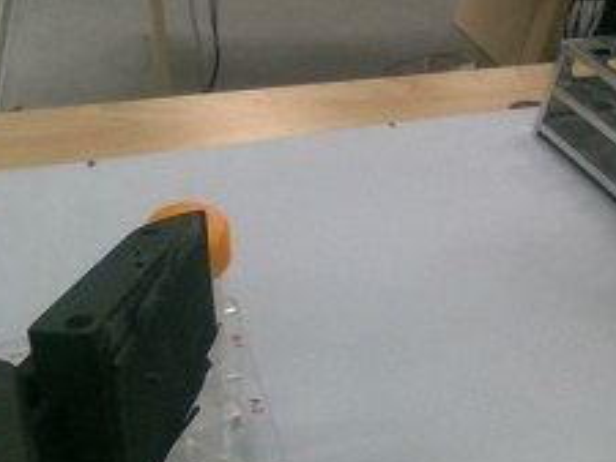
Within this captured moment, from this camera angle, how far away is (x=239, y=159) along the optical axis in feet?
1.25

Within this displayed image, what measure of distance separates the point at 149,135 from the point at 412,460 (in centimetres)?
29.6

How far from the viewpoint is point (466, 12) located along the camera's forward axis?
2.15 m

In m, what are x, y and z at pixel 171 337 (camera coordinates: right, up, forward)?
(-0.018, -0.014, 0.080)

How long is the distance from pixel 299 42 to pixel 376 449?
79.04 inches

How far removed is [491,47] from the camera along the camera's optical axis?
1.99m

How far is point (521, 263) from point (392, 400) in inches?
4.71

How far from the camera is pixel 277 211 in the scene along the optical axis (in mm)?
345

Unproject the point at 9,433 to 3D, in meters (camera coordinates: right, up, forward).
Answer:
(-0.028, -0.019, 0.059)

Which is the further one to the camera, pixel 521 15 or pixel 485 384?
pixel 521 15

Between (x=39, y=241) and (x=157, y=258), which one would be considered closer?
(x=157, y=258)

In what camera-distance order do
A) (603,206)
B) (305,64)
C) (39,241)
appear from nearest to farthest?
1. (39,241)
2. (603,206)
3. (305,64)

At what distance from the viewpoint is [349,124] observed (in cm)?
45.8

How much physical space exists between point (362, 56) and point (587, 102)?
1.75 meters

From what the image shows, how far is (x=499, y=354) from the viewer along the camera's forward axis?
0.904ft

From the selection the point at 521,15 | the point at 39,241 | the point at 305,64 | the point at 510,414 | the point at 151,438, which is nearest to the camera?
the point at 151,438

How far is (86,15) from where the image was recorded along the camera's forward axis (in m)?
2.17

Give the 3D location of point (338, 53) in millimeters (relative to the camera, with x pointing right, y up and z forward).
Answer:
(109, 614, 2059)

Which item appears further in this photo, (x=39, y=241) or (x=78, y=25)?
(x=78, y=25)

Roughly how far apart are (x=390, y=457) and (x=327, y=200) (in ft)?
0.53

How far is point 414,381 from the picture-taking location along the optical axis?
0.862ft

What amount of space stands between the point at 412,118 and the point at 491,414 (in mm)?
278

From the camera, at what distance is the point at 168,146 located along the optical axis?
423 mm
